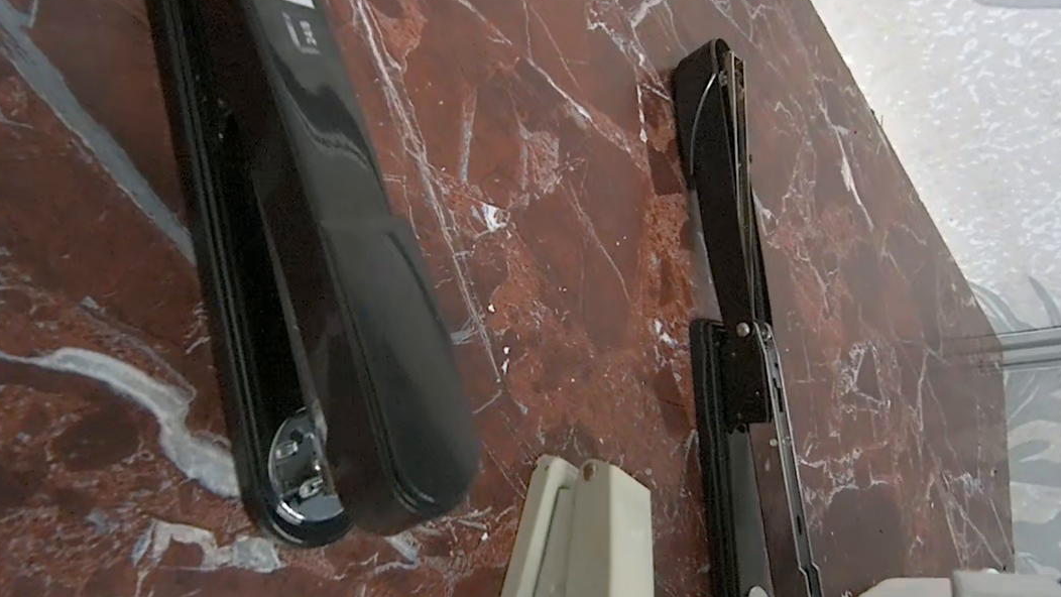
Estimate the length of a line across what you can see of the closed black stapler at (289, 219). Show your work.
Actual size ≈ 5.0 cm
Opposite edges: (194, 242), (388, 197)
Apparent size = √((388 - 194)² + (242 - 197)²) = 199 px
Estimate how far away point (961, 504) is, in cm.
60.1
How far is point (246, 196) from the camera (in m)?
0.17
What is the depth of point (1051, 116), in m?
0.60
